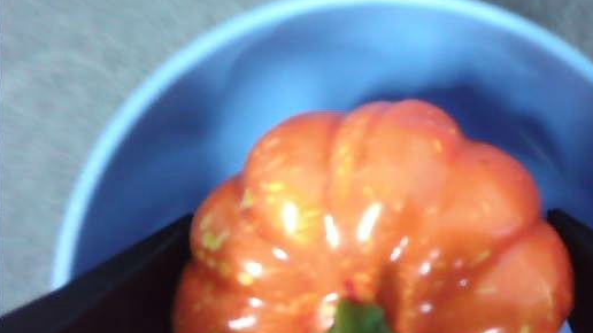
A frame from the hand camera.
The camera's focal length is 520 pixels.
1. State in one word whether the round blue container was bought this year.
Unknown
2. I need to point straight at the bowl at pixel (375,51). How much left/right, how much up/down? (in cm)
0.0 cm left; 3.7 cm up
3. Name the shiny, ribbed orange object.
A pumpkin, likely artificial.
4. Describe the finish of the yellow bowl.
The bowl is blue, not yellow.
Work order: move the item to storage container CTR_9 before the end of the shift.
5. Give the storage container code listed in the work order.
CTR_9
